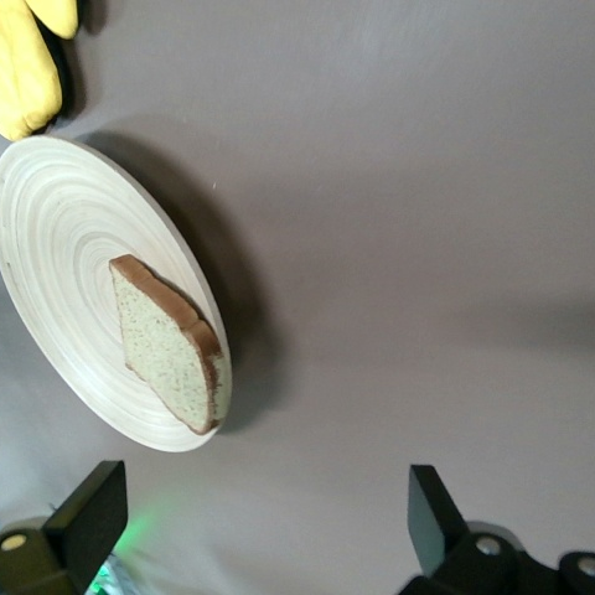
Prompt: How much do I need to move up or down, in my own frame, to center the gripper on the plate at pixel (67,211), in centimetres?
Response: up: 10.6 centimetres

Prompt: How far must you still advance to be level with the bread at pixel (171,346), in centimetres?
Response: approx. 19.1 centimetres

Prompt: Relative to the claw's center line in the wrist camera, how far up or down is the bread at pixel (171,346), in centimetres?
Response: up: 0.3 centimetres

Prompt: What's the remaining forward stroke to the plate, in centimetres?
Response: approx. 25.0 centimetres

Prompt: Determine whether the plate is positioned to the right of the gripper in the frame. Yes or no?
Response: no

